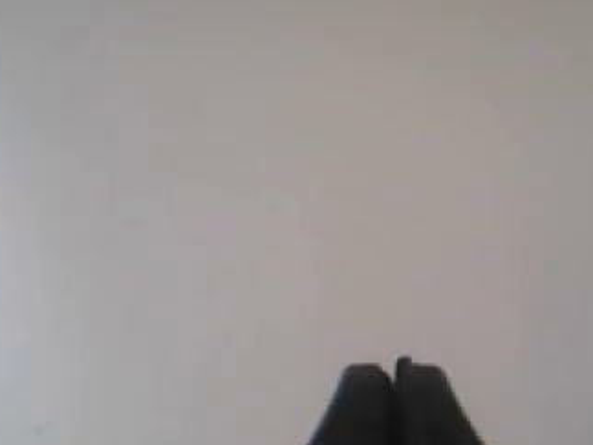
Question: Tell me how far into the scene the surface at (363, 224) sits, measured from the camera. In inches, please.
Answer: 13.6

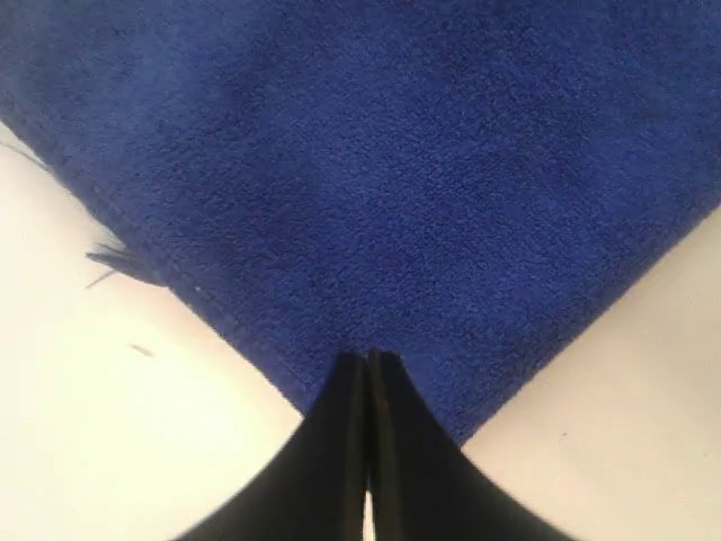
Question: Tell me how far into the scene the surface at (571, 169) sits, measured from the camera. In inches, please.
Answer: 5.9

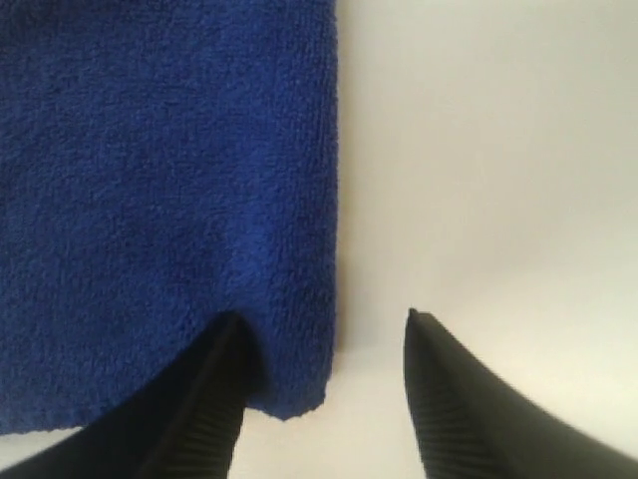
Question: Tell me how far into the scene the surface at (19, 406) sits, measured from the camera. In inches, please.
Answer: 4.7

